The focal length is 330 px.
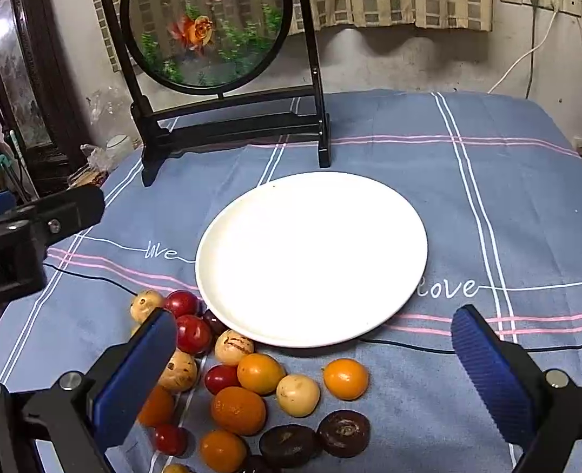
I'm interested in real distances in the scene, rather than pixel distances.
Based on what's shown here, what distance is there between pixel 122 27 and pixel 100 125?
1106 millimetres

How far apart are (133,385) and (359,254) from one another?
313mm

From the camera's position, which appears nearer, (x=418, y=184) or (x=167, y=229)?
(x=418, y=184)

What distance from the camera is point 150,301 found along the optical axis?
350mm

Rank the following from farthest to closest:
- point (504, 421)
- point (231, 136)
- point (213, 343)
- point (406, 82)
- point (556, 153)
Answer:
point (406, 82), point (231, 136), point (556, 153), point (213, 343), point (504, 421)

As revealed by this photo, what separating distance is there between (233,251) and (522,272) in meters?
0.335

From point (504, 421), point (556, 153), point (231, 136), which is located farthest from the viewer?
point (231, 136)

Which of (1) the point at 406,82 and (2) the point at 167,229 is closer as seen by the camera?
(2) the point at 167,229

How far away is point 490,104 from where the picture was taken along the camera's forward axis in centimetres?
53.4

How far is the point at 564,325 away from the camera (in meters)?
0.237

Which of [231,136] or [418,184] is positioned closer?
[418,184]

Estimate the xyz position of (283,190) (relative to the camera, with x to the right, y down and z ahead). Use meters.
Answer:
(-0.010, -0.062, 0.449)

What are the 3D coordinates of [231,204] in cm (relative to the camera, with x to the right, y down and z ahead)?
(-7.8, -4.1, 42.9)

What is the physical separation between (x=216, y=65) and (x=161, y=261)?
326 millimetres

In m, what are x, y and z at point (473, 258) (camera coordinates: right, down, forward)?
(0.198, 0.027, 0.324)

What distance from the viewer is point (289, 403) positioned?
0.810ft

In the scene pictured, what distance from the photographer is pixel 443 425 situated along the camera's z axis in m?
0.222

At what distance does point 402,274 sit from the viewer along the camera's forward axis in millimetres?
324

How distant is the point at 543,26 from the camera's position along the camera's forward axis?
701 millimetres

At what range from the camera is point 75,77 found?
128.3 cm

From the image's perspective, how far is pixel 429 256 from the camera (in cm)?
34.7

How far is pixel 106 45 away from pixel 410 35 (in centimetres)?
120.0

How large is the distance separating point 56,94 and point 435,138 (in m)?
1.603
